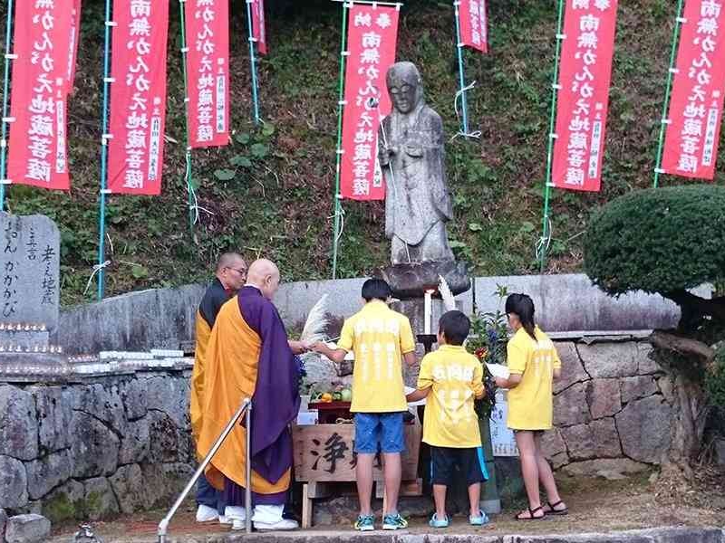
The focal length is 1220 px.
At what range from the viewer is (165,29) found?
13010 millimetres

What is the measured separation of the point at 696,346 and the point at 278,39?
444 inches

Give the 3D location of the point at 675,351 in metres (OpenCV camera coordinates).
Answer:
(2.22, 0.57, 8.63)

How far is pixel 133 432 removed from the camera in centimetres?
911

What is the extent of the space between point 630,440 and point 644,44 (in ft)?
34.3

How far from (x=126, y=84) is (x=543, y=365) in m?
6.69

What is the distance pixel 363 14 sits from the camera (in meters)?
14.1

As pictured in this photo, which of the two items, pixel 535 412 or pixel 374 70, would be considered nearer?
pixel 535 412

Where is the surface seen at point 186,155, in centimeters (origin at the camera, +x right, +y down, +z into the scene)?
(-229, -151, 1574)

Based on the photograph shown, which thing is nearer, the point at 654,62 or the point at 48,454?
the point at 48,454

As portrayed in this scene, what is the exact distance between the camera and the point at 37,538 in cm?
778

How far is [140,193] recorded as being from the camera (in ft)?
42.0

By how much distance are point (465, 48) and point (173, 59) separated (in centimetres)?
434

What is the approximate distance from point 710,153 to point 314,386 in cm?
656

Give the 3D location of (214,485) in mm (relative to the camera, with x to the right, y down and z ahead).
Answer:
(-958, 1386, 7853)

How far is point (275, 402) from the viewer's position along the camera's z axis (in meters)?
7.54

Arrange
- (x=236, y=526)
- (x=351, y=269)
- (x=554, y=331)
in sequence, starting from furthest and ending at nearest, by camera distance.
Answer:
(x=351, y=269) > (x=554, y=331) > (x=236, y=526)

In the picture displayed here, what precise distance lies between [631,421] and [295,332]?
157 inches

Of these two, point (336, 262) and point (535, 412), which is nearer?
point (535, 412)

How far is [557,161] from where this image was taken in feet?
46.3

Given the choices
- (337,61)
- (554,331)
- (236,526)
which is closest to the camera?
(236,526)

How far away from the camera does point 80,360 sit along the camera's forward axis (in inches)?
359

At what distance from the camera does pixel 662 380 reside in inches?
386
